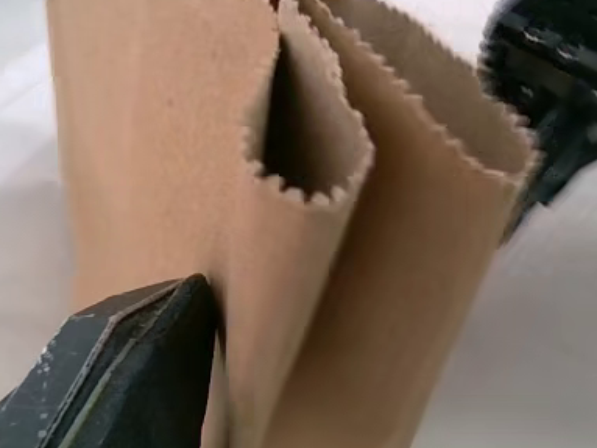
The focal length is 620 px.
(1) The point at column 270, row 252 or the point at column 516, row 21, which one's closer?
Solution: point at column 270, row 252
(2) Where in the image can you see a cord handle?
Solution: Not found.
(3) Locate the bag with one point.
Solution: column 321, row 219
